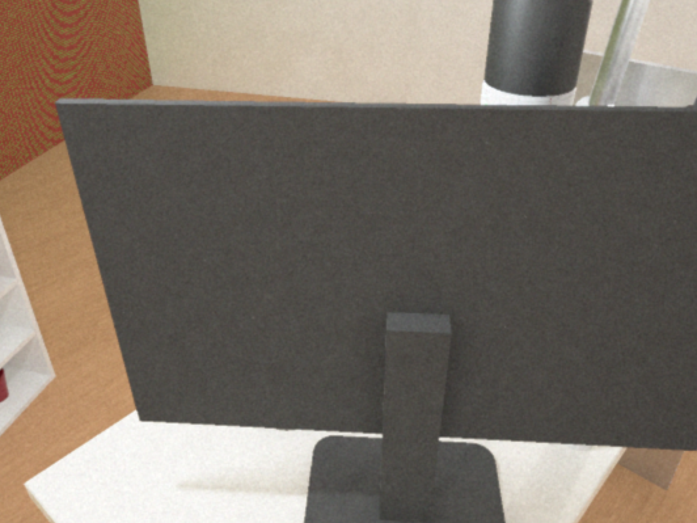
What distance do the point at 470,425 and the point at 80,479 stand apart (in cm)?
46.5

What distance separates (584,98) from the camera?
1.387 m

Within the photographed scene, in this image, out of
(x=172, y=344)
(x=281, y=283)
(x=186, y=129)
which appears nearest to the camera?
(x=186, y=129)

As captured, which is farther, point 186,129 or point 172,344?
point 172,344

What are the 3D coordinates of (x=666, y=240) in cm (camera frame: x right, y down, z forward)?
(25.3, -1.7, 51.5)

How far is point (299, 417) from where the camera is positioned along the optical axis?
65.7 cm

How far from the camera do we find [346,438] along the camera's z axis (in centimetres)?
79.4

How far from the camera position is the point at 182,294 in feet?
1.887

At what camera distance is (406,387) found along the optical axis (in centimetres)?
58.7

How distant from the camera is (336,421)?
657 mm

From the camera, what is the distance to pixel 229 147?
491mm

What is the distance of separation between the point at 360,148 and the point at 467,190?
0.295ft

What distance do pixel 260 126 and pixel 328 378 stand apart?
264 millimetres

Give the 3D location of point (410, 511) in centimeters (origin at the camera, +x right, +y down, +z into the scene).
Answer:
(6.7, 26.9, 69.0)

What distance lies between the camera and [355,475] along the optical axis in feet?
2.460

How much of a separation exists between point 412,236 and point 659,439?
343mm

